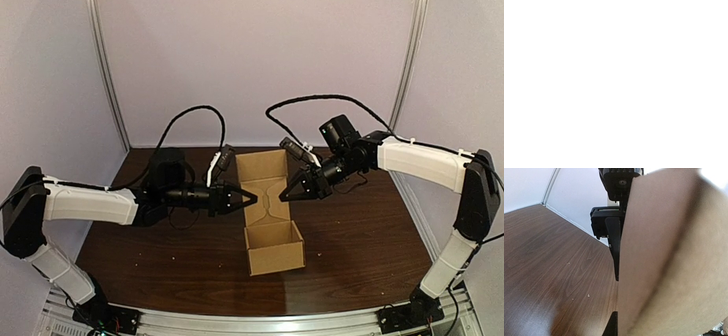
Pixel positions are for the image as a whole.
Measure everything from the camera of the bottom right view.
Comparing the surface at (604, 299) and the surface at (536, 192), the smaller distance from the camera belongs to the surface at (604, 299).
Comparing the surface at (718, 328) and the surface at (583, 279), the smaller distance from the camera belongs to the surface at (583, 279).
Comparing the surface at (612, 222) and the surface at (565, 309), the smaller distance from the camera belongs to the surface at (612, 222).
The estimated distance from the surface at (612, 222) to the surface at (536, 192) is 59.8 centimetres.
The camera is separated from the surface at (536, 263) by 28.3 centimetres.
